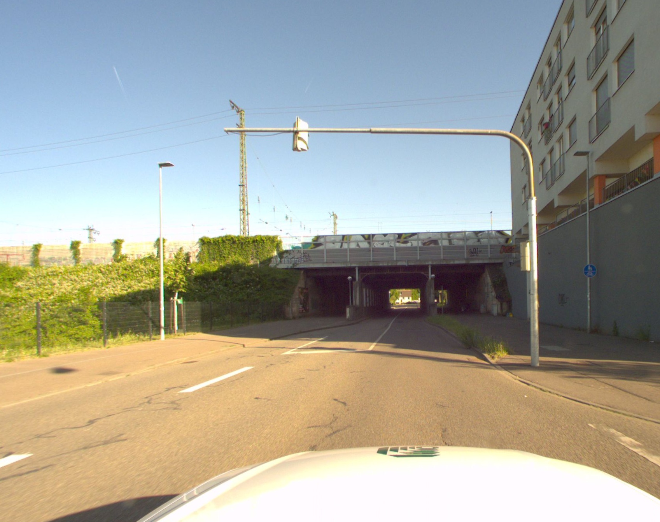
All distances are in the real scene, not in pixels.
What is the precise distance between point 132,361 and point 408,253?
30993mm

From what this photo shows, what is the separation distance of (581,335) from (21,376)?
58.5 ft

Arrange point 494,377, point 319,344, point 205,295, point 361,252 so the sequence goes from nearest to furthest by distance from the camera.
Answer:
point 494,377 < point 319,344 < point 205,295 < point 361,252

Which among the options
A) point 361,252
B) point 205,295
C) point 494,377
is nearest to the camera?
point 494,377

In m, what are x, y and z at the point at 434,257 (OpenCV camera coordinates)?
(11.19, -0.37, 39.04)

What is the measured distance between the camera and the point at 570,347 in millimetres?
10706

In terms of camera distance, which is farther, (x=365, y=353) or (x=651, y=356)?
(x=365, y=353)

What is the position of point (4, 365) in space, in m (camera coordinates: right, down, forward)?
(-8.88, 2.98, 12.25)

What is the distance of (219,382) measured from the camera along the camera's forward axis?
8491 mm

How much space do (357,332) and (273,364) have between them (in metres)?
11.3

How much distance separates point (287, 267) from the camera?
42.3 m

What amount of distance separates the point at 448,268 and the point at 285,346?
2895 cm

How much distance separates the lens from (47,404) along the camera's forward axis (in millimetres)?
7723

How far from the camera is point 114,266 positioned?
4513cm

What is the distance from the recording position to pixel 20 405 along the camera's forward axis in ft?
25.8

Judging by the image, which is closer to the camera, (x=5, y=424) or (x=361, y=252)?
(x=5, y=424)

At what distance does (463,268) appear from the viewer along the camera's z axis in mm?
39952

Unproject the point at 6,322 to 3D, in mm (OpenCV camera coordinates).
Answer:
(-24433, 4969, 34369)

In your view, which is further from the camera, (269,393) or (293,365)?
(293,365)

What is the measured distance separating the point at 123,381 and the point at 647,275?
1623 cm

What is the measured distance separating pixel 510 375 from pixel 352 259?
3349 cm

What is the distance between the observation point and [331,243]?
4181 centimetres

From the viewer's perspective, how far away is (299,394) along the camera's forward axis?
6651mm
